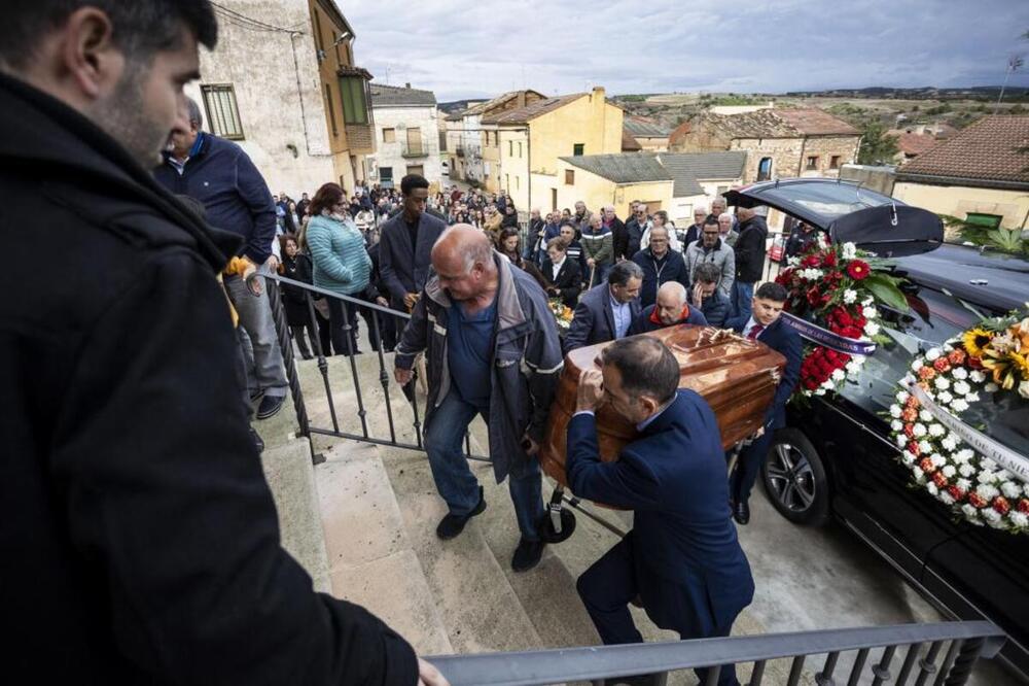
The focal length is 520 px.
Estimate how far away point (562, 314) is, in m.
6.227
